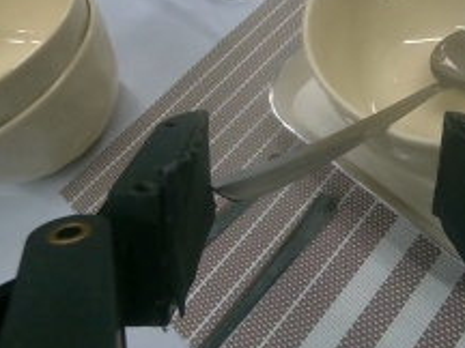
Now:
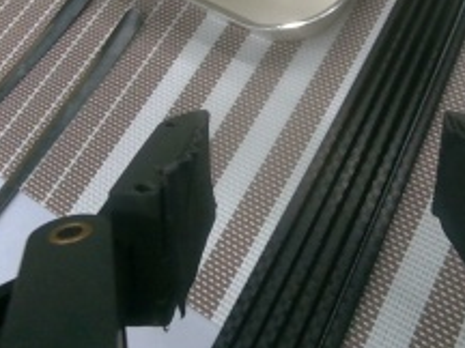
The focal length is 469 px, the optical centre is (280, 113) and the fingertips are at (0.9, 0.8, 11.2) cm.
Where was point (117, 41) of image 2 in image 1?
[308, 222]
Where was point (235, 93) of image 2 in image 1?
[430, 315]
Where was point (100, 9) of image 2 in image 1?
[291, 181]
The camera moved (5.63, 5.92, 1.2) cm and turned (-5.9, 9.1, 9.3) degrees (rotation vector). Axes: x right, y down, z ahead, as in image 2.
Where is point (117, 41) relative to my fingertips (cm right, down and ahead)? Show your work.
In image 1: (308, 222)
Lens distortion: small
Without the rotation = (308, 222) rotated by (5.9, -9.1, -9.3) degrees = (247, 172)
Parallax in y = 172 - 41 = 131 px
Pixels from centre = 172 - 113 = 59 px
Depth = (focal length * move down - pixels from centre * move ahead) / parallax = (469 * 5.92 - 59 * 1.2) / 131 = (2776.48 - 70.8) / 131 = 2705.68 / 131 = 20.7 cm
Right of the camera = (x - centre x) * depth / focal length = (117 - 280) * 20.7 / 469 = -7.2 cm
Down from the camera = (y - centre y) * depth / focal length = (41 - 113) * 20.7 / 469 = -3.2 cm
From the fingertips = (right, down, depth) - fingertips = (-7.2, -3.2, 20.7) - (0.9, 0.8, 11.2) = (-8.1, -4.0, 9.5) cm
Between the fingers? no
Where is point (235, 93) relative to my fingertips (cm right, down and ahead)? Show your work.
In image 1: (430, 315)
Lens distortion: small
Without the rotation = (430, 315) rotated by (5.9, -9.1, -9.3) degrees = (372, 235)
Parallax in y = 235 - 93 = 142 px
Pixels from centre = 235 - 113 = 122 px
Depth = (focal length * move down - pixels from centre * move ahead) / parallax = (469 * 5.92 - 122 * 1.2) / 142 = (2776.48 - 146.4) / 142 = 2630.08 / 142 = 18.5 cm
Right of the camera = (x - centre x) * depth / focal length = (235 - 280) * 18.5 / 469 = -1.8 cm
Down from the camera = (y - centre y) * depth / focal length = (93 - 113) * 18.5 / 469 = -0.8 cm
From the fingertips = (right, down, depth) - fingertips = (-1.8, -0.8, 18.5) - (0.9, 0.8, 11.2) = (-2.7, -1.6, 7.3) cm
Between the fingers? no
